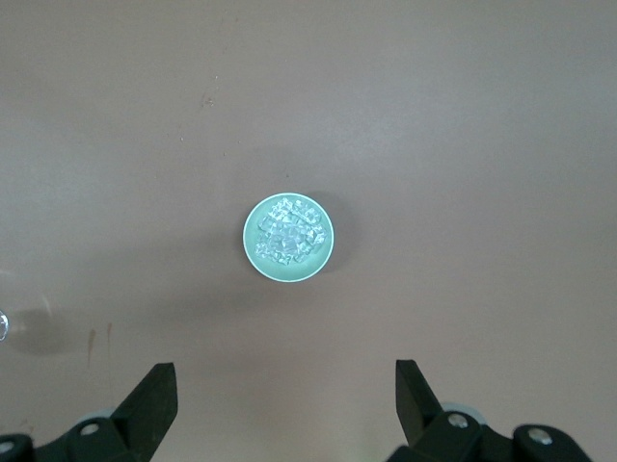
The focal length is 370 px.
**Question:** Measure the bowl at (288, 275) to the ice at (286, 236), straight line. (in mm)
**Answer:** 61

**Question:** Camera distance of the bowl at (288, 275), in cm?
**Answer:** 57.6

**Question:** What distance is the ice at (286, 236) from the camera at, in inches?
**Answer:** 22.9

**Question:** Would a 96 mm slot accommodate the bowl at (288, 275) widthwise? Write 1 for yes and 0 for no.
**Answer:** 0

